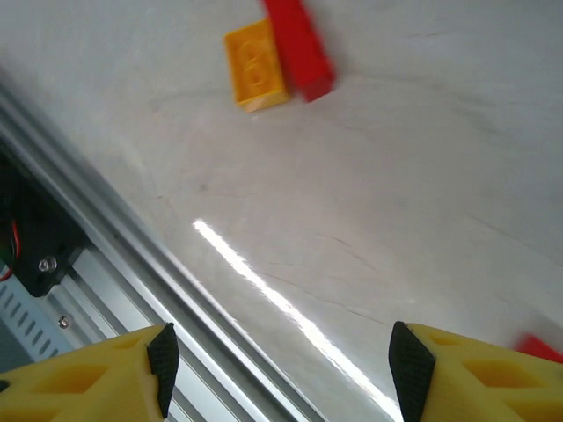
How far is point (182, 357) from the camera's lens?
257mm

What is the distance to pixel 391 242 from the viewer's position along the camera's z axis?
8.39 inches

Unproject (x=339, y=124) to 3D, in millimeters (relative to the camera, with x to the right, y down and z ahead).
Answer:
(40, -56, 222)

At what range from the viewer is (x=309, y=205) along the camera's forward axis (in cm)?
22.8

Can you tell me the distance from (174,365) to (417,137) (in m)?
0.184

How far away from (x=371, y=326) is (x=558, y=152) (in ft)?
0.474

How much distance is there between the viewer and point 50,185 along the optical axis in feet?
0.950

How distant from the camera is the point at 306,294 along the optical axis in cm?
22.8

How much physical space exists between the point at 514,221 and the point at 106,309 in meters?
0.291

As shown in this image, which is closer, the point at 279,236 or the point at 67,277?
the point at 279,236

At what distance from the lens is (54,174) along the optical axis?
0.951ft

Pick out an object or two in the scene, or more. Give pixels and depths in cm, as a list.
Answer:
- orange brick (257, 66): 21.3 cm
- red brick (299, 45): 19.7 cm
- aluminium rail (115, 255): 27.2 cm

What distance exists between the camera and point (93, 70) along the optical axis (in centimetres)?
27.7

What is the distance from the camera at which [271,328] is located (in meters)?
0.235

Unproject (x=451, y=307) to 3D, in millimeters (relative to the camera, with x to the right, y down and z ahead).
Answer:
(103, 56, 204)

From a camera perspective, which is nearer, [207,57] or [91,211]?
[207,57]

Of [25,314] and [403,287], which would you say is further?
[25,314]

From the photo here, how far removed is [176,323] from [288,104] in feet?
0.583
